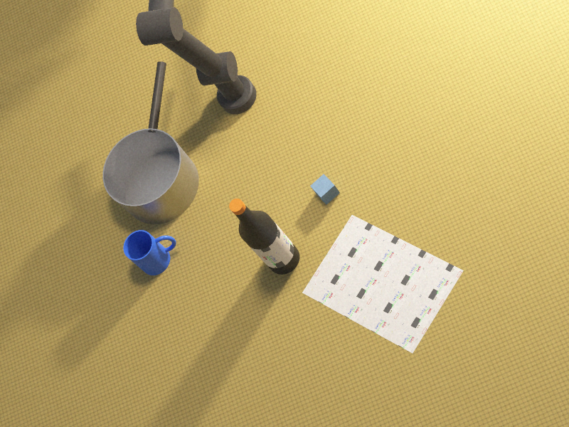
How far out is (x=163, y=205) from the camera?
3.01 metres

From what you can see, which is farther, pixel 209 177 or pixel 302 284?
pixel 209 177

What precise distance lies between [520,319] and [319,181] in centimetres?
56.0

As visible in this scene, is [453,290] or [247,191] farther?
[247,191]

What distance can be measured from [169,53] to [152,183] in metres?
0.36

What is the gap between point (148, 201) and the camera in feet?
10.21

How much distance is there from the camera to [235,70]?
303.5 centimetres

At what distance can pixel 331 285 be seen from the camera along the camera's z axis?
2.87 metres

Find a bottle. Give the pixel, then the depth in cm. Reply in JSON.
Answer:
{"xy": [265, 238], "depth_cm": 275.5}

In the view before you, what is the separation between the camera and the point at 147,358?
2.94 m

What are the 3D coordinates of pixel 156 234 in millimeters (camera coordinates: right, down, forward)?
(-302, 50, 3071)

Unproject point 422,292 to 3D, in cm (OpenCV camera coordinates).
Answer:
(29.7, 17.0, 278.6)

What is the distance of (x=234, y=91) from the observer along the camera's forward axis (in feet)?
10.10

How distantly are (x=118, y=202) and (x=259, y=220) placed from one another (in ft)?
1.41

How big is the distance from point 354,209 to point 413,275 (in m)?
0.22

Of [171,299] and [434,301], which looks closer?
[434,301]

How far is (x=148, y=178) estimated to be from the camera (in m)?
3.14

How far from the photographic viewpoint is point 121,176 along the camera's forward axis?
123.13 inches
